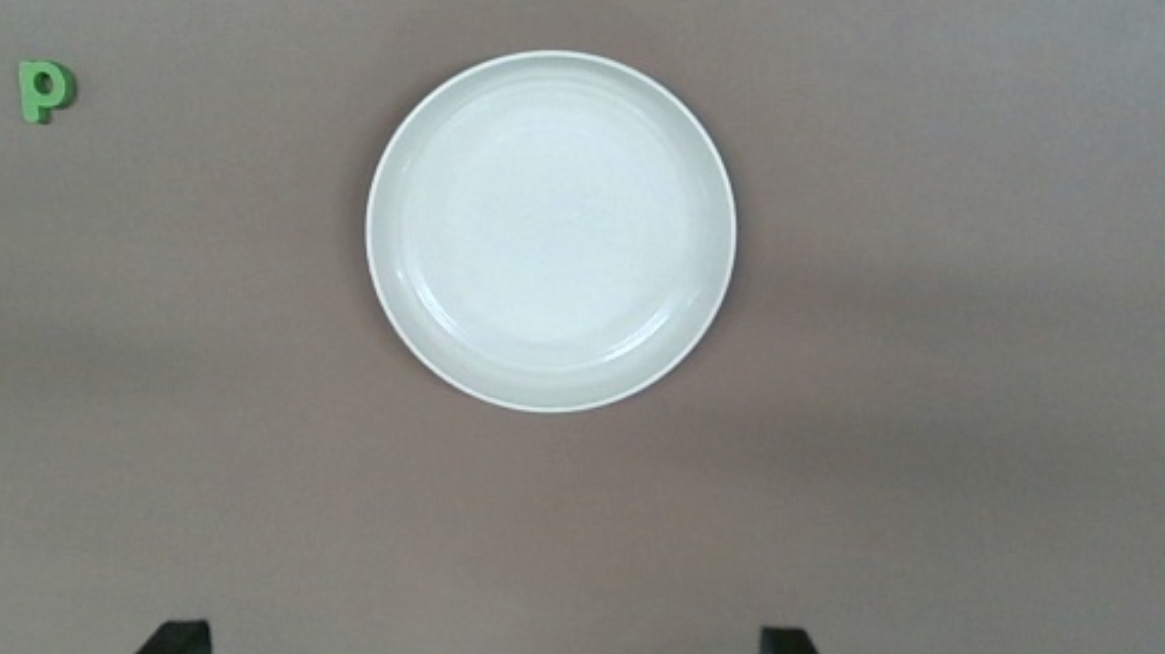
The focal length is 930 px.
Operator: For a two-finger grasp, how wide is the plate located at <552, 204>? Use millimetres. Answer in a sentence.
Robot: I'd estimate 198 mm.
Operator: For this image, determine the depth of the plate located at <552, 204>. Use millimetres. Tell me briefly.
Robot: 513 mm or so.
